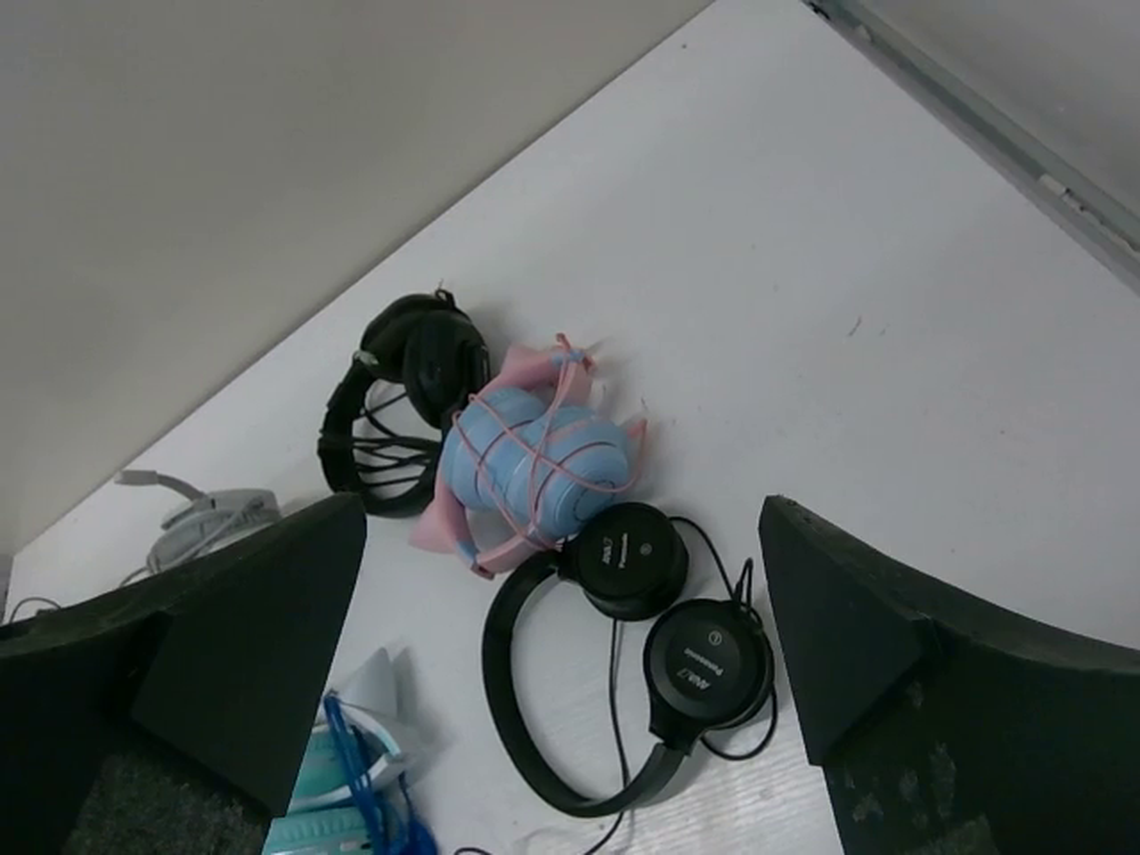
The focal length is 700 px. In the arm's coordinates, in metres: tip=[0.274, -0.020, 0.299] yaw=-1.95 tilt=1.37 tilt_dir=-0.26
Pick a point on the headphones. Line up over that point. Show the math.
Headphones: at (627, 558)
Where the gripper would land: (853, 668)
Error right in the image ≈ -0.111 m
Error up in the image ≈ 0.066 m
Image right, in the arm's axes = (cos(yaw), sin(yaw)) = (cos(-1.95), sin(-1.95)) = (-0.370, -0.929)
Image up, in the arm's axes = (-sin(yaw), cos(yaw)) = (0.929, -0.370)
Move = error right × image right + error up × image up = -0.111 × (-0.370, -0.929) + 0.066 × (0.929, -0.370) = (0.102, 0.079) m
Goal = tip + move = (0.274, -0.020) + (0.102, 0.079) = (0.376, 0.059) m
Distance to move = √(0.102² + 0.079²) = 0.129 m
Lined up already (within 0.02 m)? 0.129 ≥ 0.02, so no
